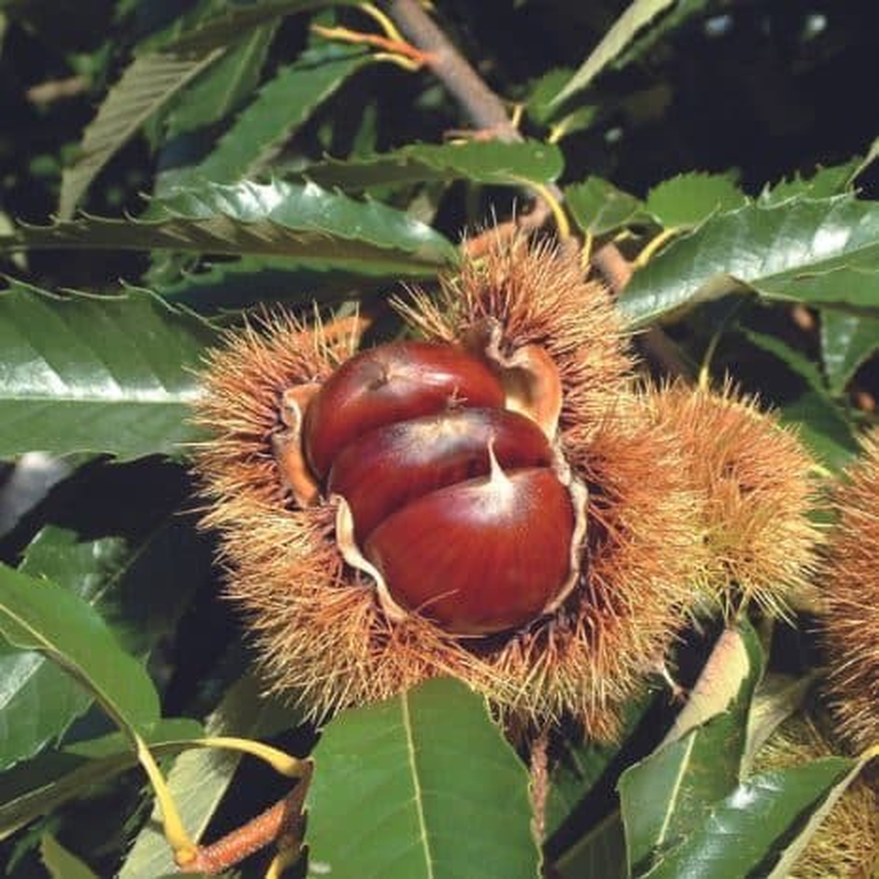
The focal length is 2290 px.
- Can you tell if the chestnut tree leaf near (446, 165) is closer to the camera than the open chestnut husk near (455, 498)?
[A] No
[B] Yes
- A
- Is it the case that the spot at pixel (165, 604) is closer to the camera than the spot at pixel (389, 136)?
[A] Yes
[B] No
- A
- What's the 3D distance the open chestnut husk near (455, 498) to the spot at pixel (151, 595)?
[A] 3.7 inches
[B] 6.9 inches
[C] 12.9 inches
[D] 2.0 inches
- A
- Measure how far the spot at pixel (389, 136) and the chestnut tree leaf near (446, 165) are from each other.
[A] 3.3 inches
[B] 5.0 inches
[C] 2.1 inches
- B
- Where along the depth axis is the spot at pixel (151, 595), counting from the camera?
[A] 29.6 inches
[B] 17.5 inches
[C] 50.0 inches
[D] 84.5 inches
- B
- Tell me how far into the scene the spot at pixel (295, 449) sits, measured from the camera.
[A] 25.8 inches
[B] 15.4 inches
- B
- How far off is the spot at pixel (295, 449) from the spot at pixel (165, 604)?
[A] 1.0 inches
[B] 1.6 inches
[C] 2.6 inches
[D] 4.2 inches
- C
